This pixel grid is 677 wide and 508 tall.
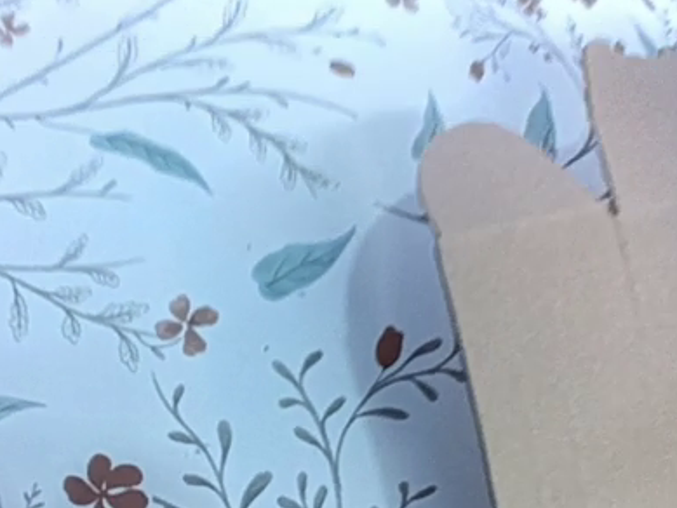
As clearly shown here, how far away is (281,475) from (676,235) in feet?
0.381

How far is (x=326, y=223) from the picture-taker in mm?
163

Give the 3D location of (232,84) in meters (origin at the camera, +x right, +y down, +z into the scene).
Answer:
(-0.030, -0.049, 0.165)

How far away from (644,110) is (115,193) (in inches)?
5.53

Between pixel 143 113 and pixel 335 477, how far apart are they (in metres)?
0.111

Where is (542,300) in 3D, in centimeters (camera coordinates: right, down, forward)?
(4.1, 0.9, 11.4)

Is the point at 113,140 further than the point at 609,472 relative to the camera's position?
Yes

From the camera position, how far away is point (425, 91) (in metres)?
0.185

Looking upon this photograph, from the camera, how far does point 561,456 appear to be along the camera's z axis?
109 millimetres

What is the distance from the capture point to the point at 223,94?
163 millimetres

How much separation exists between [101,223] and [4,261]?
2.7 centimetres

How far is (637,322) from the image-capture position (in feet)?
0.402

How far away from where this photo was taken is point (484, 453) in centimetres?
10.5

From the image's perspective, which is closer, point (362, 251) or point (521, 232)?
point (521, 232)

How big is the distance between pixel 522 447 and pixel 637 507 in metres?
0.038

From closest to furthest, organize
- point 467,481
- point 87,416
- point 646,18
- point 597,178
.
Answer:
1. point 87,416
2. point 467,481
3. point 597,178
4. point 646,18

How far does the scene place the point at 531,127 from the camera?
0.644 ft

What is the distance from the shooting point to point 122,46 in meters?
0.157

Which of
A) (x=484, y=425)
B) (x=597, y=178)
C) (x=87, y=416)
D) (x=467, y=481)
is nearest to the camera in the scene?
(x=484, y=425)

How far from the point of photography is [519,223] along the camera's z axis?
0.116 m

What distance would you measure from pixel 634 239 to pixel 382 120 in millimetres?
83

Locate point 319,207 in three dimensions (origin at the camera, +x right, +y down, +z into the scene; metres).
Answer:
(-0.005, -0.013, 0.163)
